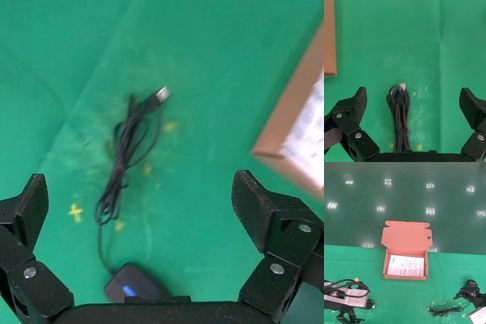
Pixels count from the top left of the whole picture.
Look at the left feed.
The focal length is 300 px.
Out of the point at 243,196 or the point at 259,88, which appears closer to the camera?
the point at 243,196

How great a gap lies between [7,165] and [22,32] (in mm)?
136

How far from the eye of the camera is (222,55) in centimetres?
38.5

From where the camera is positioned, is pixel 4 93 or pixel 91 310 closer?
pixel 91 310

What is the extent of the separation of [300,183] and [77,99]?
342 millimetres

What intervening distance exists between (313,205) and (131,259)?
303 mm

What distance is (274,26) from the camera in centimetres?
41.5

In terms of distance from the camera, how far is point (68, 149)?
0.31 m

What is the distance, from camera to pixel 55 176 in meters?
0.31

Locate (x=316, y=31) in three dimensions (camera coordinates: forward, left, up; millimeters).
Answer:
(445, -214, 183)

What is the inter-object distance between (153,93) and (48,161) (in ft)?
0.47

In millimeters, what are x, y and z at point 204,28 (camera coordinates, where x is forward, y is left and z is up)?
(368, -49, 161)

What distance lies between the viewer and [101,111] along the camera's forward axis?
32.4 centimetres

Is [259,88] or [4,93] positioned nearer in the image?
[4,93]

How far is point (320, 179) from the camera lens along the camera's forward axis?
0.49 metres

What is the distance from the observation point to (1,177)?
11.27 inches

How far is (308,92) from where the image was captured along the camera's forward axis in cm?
39.7

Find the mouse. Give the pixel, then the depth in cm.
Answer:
(138,286), 36.6 cm
